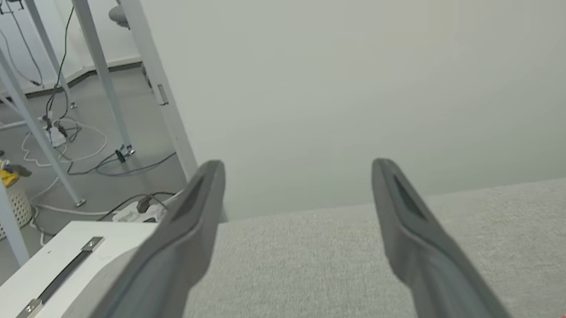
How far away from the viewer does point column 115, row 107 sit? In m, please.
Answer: 1.437 metres.
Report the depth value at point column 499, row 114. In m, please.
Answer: 0.536 metres.
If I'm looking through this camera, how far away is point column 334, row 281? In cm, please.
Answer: 29.3 centimetres.
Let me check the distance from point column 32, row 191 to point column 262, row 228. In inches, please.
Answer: 54.6 inches.
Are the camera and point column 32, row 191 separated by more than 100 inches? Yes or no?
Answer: No.
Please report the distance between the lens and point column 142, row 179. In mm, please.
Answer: 1318 millimetres.
